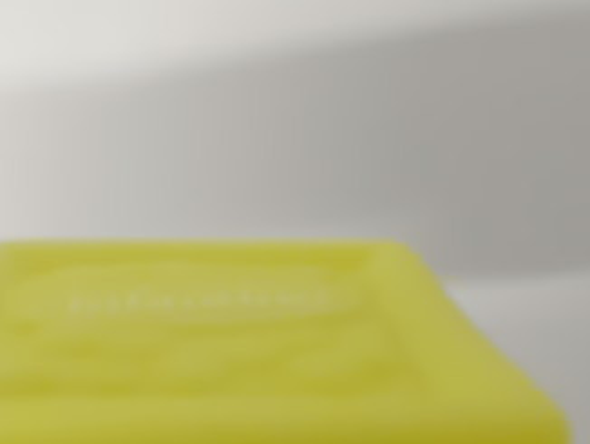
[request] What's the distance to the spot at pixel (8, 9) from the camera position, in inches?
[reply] ~8.6 inches
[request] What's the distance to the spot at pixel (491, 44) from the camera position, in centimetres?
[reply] ~23.0 centimetres
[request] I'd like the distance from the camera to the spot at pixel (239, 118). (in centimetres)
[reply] ~22.8 centimetres
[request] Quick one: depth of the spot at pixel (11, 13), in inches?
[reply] ~8.6 inches
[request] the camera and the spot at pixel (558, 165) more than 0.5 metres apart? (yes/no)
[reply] no
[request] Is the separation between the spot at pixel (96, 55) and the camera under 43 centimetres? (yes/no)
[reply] yes
